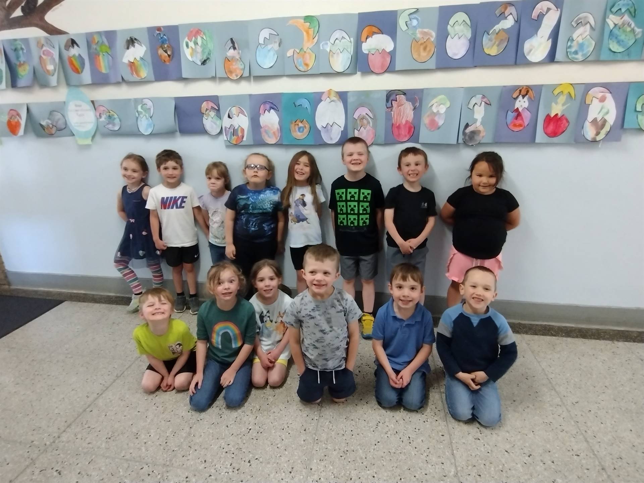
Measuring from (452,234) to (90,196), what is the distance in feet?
7.75

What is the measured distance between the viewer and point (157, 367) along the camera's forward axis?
1.72 metres

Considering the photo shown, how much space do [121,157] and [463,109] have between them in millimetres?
2073

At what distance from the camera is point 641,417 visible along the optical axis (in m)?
1.50

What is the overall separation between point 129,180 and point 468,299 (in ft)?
6.73

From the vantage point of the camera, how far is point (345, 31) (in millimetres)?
1850

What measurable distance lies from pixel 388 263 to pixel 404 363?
66 centimetres

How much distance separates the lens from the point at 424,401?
1.60m

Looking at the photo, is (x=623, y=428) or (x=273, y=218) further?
(x=273, y=218)

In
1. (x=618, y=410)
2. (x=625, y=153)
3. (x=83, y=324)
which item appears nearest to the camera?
(x=618, y=410)

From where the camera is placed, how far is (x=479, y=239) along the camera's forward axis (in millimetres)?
1858

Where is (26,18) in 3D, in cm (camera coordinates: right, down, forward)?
(-179, -135, 223)

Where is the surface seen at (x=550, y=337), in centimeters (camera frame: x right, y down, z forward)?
(128, 54, 205)

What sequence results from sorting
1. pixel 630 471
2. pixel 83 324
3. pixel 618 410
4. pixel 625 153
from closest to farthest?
pixel 630 471
pixel 618 410
pixel 625 153
pixel 83 324

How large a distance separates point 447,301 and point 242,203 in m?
1.33

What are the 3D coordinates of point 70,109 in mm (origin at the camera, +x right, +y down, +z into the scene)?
(-1589, -832, 2322)

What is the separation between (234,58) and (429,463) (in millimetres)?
2107

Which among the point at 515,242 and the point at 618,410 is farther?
the point at 515,242

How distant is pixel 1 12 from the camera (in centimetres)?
224

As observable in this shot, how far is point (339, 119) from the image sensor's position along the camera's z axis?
1.99 m

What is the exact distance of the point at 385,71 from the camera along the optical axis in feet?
6.20

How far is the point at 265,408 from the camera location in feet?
5.27

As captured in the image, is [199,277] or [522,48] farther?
[199,277]
